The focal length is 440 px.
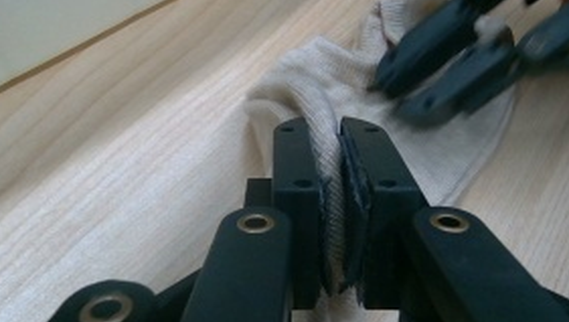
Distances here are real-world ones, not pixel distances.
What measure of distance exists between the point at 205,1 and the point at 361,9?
78mm

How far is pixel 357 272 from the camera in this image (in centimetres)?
8.6

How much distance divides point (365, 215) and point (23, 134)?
13.7cm

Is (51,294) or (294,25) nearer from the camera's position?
(51,294)

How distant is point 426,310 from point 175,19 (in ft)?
0.57

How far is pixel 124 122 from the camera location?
168 millimetres

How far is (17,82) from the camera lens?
6.74 inches

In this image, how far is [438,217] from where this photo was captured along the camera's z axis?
0.07 m

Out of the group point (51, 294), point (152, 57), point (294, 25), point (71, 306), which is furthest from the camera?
point (294, 25)

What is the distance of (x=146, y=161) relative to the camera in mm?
161

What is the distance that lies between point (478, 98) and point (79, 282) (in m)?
0.15

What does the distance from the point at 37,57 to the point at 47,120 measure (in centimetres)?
2.5

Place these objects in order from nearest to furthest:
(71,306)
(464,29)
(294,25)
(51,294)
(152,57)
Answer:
1. (71,306)
2. (51,294)
3. (464,29)
4. (152,57)
5. (294,25)

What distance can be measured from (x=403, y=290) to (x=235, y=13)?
166 mm

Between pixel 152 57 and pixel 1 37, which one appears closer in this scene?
pixel 1 37

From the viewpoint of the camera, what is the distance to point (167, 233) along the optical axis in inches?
5.83

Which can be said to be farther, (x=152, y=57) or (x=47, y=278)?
(x=152, y=57)

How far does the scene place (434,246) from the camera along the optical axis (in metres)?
0.06

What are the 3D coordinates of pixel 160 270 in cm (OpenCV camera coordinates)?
(-3.9, 3.5, 14.1)

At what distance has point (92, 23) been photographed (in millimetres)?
178

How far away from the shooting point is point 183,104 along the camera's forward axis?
6.96 inches

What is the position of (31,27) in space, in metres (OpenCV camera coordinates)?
(-0.090, -0.048, 0.157)

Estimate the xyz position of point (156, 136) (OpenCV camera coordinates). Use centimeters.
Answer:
(-4.8, -0.9, 16.7)
